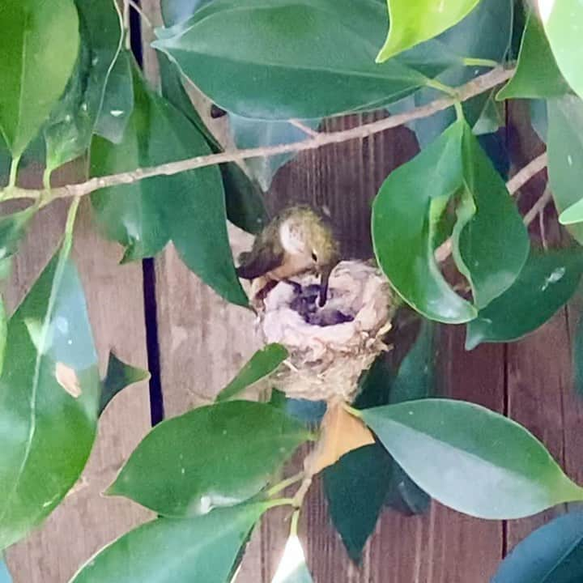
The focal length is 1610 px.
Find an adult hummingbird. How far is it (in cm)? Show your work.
Location: (292, 248)
Edge pixels: (239, 259), (336, 240)
Apparent span = √((336 − 239)² + (259 − 240)²) = 99 px
Physical span ≈ 3.6 cm
Distance from the camera = focal length × physical span ÷ apparent span = 1610 × 3.6 ÷ 99 = 58.5 cm
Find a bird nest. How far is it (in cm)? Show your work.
Location: (327, 330)
Edge pixels: (280, 389), (377, 269)
Apparent span = √((377 − 280)² + (389 − 269)²) = 154 px
Physical span ≈ 5.4 cm
Distance from the camera = focal length × physical span ÷ apparent span = 1610 × 5.4 ÷ 154 = 56.5 cm
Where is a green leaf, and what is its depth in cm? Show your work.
Location: (165, 196)
Edge pixels: (134, 70), (240, 304)
Apparent span = √((240 − 134)² + (304 − 70)²) = 257 px
Physical span ≈ 8.3 cm
Distance from the camera = focal length × physical span ÷ apparent span = 1610 × 8.3 ÷ 257 = 52.0 cm
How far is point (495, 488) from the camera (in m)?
0.487
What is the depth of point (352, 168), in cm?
60.1
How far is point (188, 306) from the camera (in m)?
0.610
